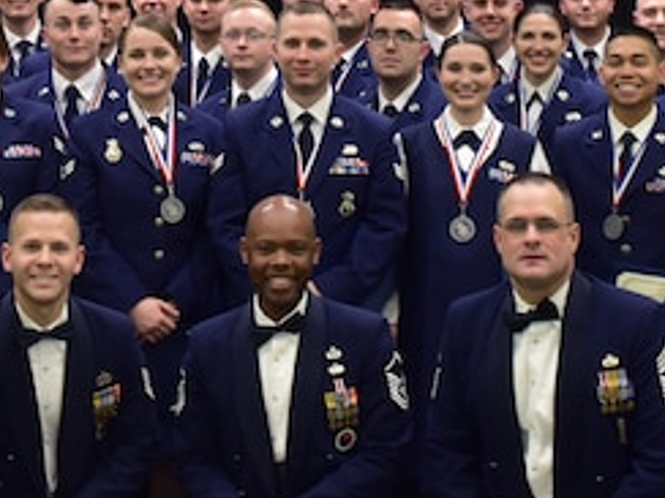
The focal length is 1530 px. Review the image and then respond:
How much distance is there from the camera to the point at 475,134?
4.12m

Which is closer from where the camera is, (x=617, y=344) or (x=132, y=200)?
(x=617, y=344)

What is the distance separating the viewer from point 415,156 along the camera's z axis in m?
4.14

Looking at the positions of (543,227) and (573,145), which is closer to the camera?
(543,227)

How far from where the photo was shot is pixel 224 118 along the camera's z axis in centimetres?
428

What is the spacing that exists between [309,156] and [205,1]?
146 cm

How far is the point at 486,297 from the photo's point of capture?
326 cm

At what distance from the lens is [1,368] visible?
3243 millimetres

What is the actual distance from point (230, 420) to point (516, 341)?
64 centimetres

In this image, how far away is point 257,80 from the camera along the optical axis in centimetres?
461

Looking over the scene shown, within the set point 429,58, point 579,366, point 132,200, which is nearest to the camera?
point 579,366

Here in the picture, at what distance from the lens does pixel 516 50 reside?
16.6 feet

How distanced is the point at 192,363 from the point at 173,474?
0.48 meters

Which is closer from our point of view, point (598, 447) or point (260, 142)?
point (598, 447)

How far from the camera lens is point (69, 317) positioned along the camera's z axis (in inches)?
130

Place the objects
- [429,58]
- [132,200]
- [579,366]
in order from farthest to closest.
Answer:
[429,58] → [132,200] → [579,366]

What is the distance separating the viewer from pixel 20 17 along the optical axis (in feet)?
18.3

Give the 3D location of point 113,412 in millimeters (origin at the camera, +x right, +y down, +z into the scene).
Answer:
(-485, 361, 3338)

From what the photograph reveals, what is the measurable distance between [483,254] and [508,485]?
1013 millimetres

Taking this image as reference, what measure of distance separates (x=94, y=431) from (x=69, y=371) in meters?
0.15

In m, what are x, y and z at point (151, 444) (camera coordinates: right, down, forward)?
(-0.40, 0.44, 3.37)

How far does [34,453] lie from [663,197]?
6.00 feet

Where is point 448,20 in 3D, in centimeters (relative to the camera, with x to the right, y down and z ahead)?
(43, -87, 585)
